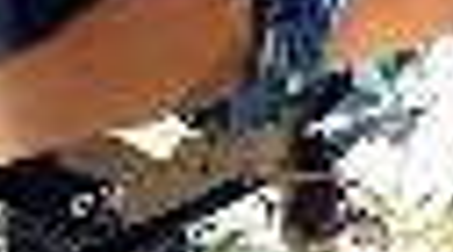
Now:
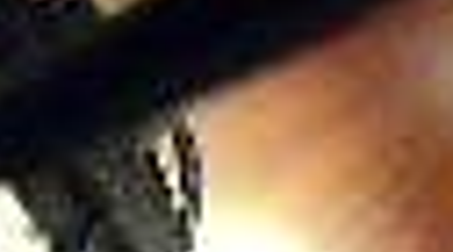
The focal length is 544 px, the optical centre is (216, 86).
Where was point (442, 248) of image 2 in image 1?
[8, 89]
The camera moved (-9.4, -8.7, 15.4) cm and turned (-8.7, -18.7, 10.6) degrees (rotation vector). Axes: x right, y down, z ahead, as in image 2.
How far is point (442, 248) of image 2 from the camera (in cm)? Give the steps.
Match in image 1: (8, 89)
Lens distortion: too large to triangulate
Estimated depth ≈ 16.9 cm
